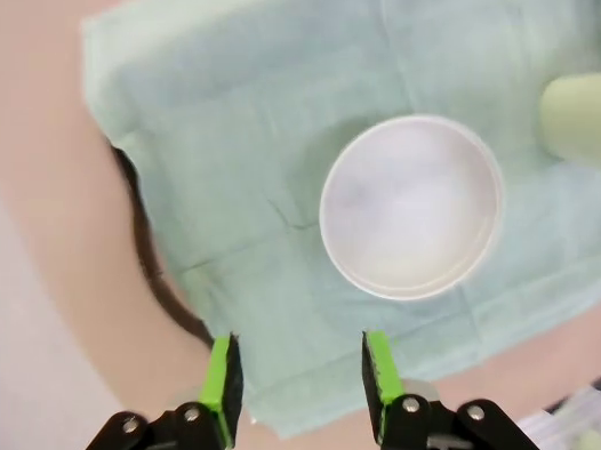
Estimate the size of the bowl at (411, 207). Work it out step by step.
Physical span ≈ 12.3 cm
Edges: (411, 115), (411, 300)
Span in the image = 300 - 115 = 185 px
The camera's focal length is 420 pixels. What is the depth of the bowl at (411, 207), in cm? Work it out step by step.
Depth = focal length × physical span / span in the image = 420 × 12.3 / 185 = 27.9 cm
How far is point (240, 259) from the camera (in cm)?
29.4
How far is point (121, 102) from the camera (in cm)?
23.3
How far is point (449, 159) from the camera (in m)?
0.287
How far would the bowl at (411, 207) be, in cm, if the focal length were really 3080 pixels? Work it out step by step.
Depth = focal length × physical span / span in the image = 3080 × 12.3 / 185 = 204.8 cm
